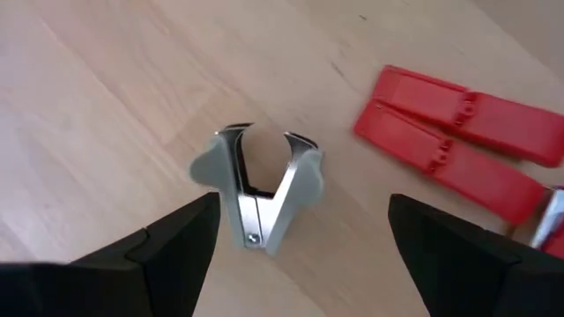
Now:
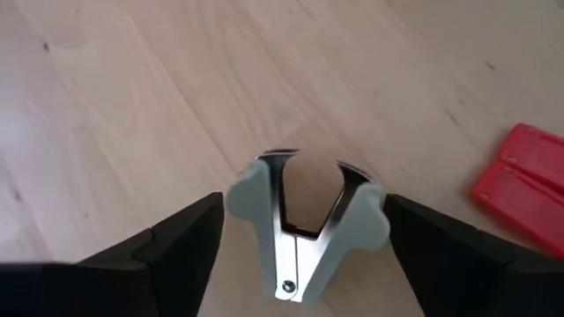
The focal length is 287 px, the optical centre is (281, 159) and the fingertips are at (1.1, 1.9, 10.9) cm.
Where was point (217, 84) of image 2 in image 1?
[134, 70]
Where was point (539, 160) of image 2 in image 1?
[402, 94]
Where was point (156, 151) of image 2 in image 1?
[93, 139]
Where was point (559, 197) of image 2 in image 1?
[415, 122]
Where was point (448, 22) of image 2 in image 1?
out of view
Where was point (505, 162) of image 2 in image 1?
[376, 100]
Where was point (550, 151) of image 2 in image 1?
[409, 85]
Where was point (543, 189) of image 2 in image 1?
[404, 118]
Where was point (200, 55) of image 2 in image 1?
[115, 46]
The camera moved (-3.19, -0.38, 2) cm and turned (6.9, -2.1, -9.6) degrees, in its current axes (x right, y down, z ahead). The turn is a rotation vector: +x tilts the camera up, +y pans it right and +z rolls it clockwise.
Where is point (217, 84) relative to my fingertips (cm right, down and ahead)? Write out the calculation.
Same point in image 1: (134, 70)
Lens distortion: small
With the camera's turn undone = (134, 70) rotated by (-6.9, 2.1, 9.6) degrees = (165, 87)
Disparity in x = 165 - 217 = -52 px
Pixels from centre = 165 - 281 = -116 px
Depth = (focal length · move right - pixels from centre · move ahead) / disparity = (287 · (-3.19) - (-116) · 2) / (-52) = (-915.53 - (-232)) / (-52) = -683.53 / (-52) = 13.1 cm
Right of the camera = (x - centre x) · depth / focal length = (217 - 281) · 13.1 / 287 = -2.9 cm
Down from the camera = (y - centre y) · depth / focal length = (84 - 159) · 13.1 / 287 = -3.4 cm
From the fingertips = (right, down, depth) - fingertips = (-2.9, -3.4, 13.1) - (1.1, 1.9, 10.9) = (-4.0, -5.3, 2.2) cm
Between the fingers? no
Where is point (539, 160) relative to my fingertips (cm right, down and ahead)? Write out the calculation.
Same point in image 1: (402, 94)
Lens distortion: small
With the camera's turn undone = (402, 94) rotated by (-6.9, 2.1, 9.6) degrees = (419, 150)
Disparity in x = 419 - 539 = -120 px
Pixels from centre = 419 - 281 = 138 px
Depth = (focal length · move right - pixels from centre · move ahead) / disparity = (287 · (-3.19) - 138 · 2) / (-120) = (-915.53 - 276) / (-120) = -1191.53 / (-120) = 9.9 cm
Right of the camera ≈ 9.1 cm
Down from the camera ≈ 0.1 cm
From the fingertips = (right, down, depth) - fingertips = (9.1, 0.1, 9.9) - (1.1, 1.9, 10.9) = (8.0, -1.8, -1.0) cm
Between the fingers? no
